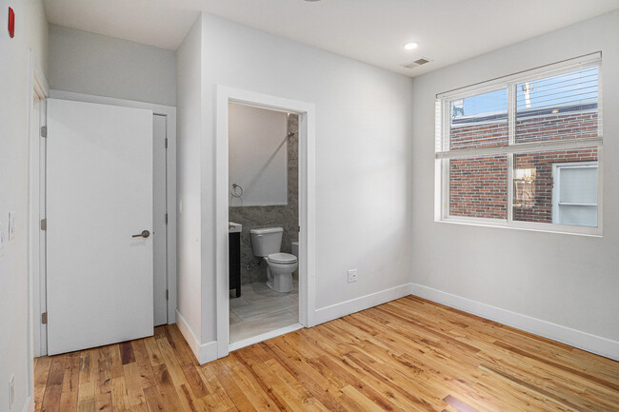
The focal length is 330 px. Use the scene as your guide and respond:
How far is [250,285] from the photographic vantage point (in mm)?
4453

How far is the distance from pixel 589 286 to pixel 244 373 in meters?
2.81

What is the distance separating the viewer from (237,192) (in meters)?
4.47

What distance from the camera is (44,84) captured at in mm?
2400

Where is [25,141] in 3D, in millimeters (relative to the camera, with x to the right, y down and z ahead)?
(-1541, -351, 1771)

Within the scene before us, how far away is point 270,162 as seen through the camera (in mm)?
4770

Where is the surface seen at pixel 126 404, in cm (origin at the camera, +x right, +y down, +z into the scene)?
(-112, 122, 200)

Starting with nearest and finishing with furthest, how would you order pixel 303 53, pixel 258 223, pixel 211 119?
1. pixel 211 119
2. pixel 303 53
3. pixel 258 223

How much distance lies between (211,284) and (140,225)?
0.91 meters

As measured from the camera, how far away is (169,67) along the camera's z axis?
10.4ft

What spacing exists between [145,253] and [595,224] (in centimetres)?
383

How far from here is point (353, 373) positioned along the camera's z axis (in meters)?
2.33

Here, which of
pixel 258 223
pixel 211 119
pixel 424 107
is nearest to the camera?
pixel 211 119

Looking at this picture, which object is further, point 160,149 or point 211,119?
point 160,149

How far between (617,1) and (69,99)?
430 cm

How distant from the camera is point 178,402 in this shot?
2.01 m

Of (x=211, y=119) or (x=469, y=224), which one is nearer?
(x=211, y=119)

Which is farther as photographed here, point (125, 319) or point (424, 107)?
point (424, 107)

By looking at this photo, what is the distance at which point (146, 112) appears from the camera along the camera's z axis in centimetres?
289

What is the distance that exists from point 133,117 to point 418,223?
3238mm

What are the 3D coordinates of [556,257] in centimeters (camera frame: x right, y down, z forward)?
(214, 45, 283)

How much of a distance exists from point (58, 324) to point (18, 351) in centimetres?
117

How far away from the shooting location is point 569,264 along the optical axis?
9.04ft
